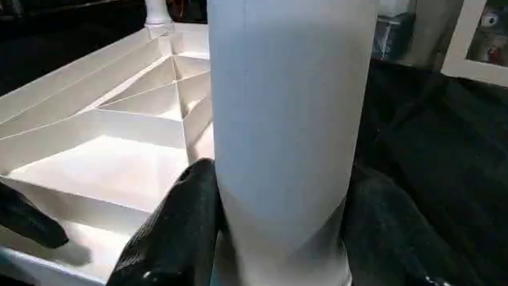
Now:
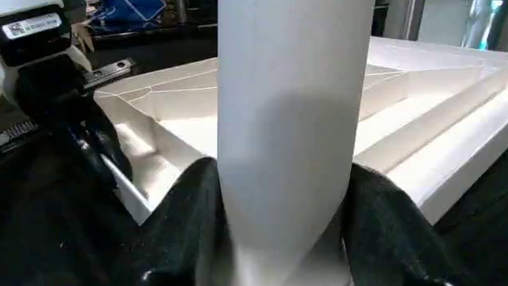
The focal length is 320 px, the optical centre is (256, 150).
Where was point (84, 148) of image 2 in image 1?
out of view
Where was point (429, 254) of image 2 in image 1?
on the gripper
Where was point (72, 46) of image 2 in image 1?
out of view
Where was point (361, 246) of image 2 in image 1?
on the gripper
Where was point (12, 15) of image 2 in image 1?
out of view
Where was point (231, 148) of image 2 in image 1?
moved
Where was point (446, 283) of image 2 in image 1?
on the gripper
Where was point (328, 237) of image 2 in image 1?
on the gripper
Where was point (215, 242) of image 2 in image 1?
on the gripper
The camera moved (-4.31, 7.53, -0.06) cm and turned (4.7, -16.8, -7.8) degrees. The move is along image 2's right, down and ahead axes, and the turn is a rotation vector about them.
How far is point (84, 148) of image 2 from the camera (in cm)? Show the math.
Same point in image 1: out of view, so can't triangulate
Estimated depth ≈ 24.2 cm
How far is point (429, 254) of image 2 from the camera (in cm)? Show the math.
Same point in image 1: it moves with the camera, so can't triangulate
Estimated depth ≈ 6.3 cm
